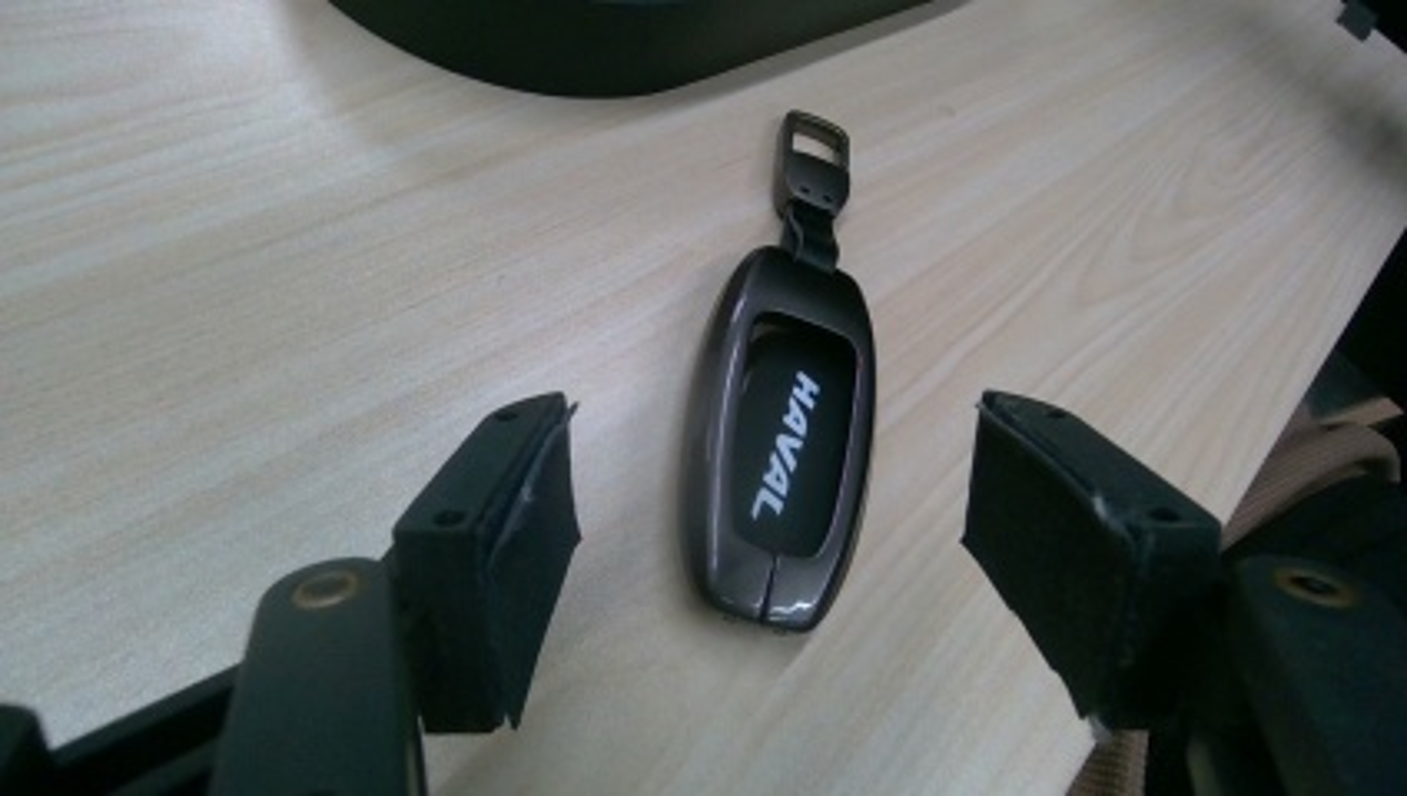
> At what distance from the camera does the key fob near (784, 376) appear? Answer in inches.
6.1 in.
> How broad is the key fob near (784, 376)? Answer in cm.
3.9 cm.
